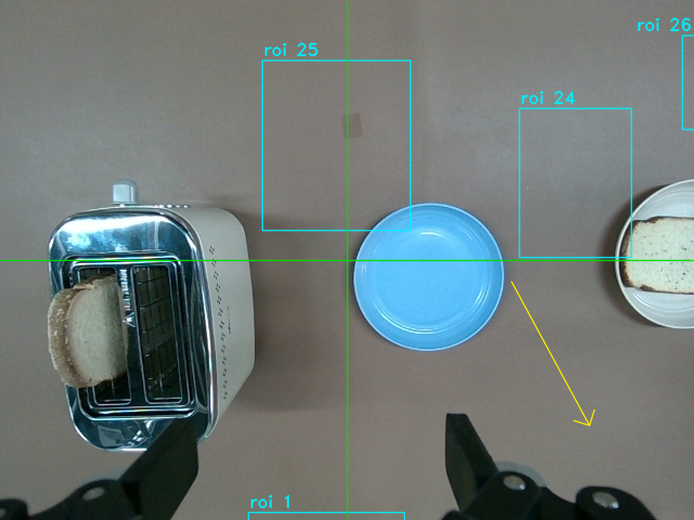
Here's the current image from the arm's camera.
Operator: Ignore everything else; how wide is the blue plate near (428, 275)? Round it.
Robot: roughly 0.20 meters
